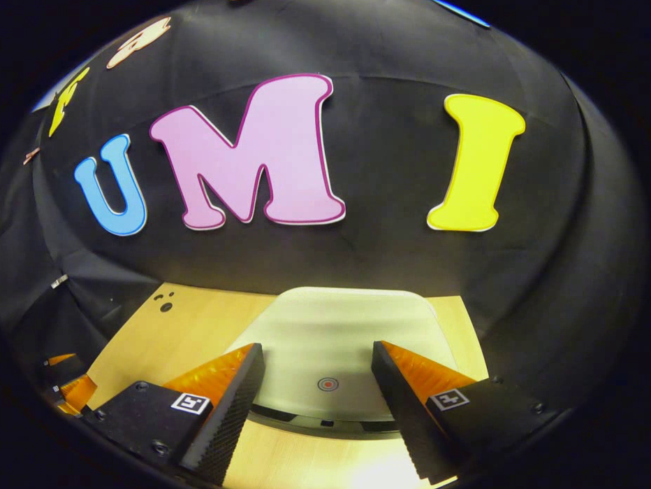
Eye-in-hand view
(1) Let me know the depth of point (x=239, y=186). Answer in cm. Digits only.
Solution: 36.5
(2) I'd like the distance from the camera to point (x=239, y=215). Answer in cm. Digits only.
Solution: 41.0
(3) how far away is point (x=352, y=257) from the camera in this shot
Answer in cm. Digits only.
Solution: 47.3
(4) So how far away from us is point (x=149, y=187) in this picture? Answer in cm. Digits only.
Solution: 36.5
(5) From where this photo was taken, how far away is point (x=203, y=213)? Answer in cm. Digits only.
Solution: 41.0
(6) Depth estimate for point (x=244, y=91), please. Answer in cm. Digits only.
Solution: 25.1
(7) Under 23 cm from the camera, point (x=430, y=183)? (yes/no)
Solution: No
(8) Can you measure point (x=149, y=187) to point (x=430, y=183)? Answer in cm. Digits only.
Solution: 56.3
